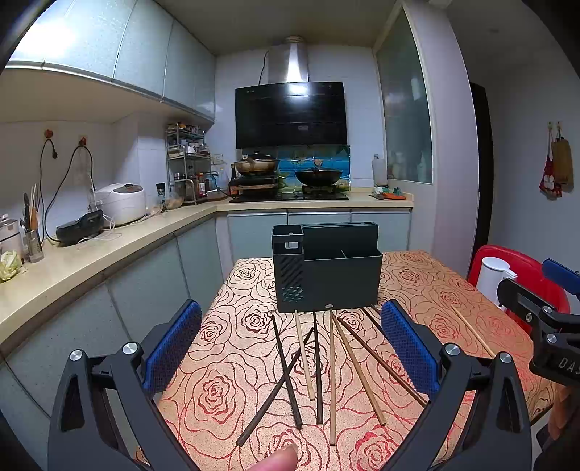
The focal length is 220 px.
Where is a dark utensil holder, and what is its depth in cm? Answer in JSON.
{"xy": [325, 265], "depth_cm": 40.4}
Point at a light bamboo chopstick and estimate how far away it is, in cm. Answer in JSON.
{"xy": [343, 337], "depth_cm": 34.8}
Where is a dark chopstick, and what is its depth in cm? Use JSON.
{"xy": [270, 398], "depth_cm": 24.0}
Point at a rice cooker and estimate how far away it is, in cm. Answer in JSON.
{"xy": [121, 201], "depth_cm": 84.9}
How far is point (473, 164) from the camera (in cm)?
82.2
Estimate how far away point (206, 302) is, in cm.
115.8
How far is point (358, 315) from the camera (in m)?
0.410
